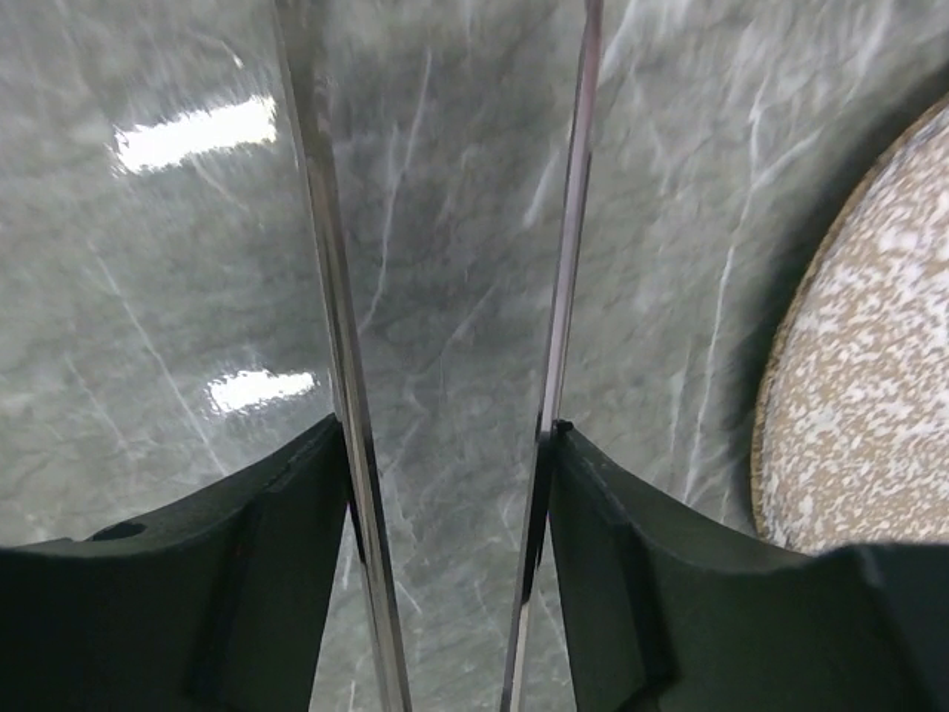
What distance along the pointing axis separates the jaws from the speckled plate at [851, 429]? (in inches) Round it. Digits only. 2
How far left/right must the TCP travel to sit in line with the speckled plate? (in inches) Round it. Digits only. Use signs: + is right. +6
